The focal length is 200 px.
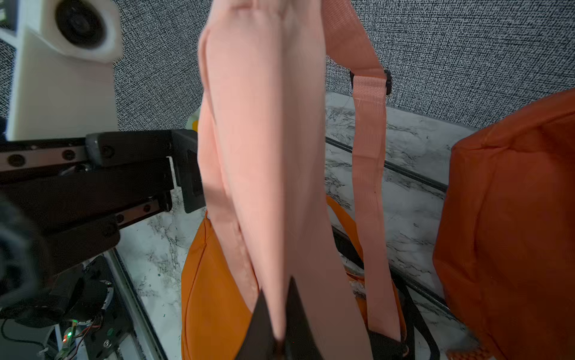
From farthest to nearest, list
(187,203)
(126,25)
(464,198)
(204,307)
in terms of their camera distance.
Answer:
1. (126,25)
2. (204,307)
3. (464,198)
4. (187,203)

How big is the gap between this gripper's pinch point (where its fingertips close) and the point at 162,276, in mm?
421

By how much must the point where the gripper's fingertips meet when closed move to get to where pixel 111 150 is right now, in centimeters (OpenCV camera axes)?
(-10.1, -6.4, 2.4)

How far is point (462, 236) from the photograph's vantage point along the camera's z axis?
0.730 ft

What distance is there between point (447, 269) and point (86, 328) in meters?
0.578

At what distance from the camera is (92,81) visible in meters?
0.110

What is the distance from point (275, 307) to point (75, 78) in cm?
14.1

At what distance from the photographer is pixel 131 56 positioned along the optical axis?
21.36 inches

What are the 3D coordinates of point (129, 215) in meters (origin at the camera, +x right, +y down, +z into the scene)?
(-0.106, 0.027, 0.141)

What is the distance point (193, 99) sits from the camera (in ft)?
2.336

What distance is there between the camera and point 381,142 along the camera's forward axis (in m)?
0.185

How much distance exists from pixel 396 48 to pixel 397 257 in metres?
0.455

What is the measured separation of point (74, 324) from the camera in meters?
0.346

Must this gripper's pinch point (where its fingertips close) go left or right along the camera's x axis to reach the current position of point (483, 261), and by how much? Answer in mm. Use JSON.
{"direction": "right", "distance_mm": 220}

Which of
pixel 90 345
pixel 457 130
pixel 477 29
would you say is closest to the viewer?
pixel 90 345

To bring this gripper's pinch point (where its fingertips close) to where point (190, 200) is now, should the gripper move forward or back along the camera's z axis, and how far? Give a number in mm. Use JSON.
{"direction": "forward", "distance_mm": 67}

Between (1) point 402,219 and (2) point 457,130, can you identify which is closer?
(1) point 402,219

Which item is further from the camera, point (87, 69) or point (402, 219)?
point (402, 219)

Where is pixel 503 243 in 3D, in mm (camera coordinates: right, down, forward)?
(221, 63, 198)

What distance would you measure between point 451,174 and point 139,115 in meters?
0.745

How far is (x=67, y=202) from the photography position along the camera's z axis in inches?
4.33

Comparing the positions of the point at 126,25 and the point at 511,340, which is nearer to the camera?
the point at 511,340

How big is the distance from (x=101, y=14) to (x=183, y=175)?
96 millimetres

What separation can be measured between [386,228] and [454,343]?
0.162 metres

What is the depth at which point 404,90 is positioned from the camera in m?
0.538

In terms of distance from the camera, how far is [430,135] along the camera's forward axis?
1.580 feet

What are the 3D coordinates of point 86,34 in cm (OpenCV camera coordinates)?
(-9.6, -6.5, 10.0)
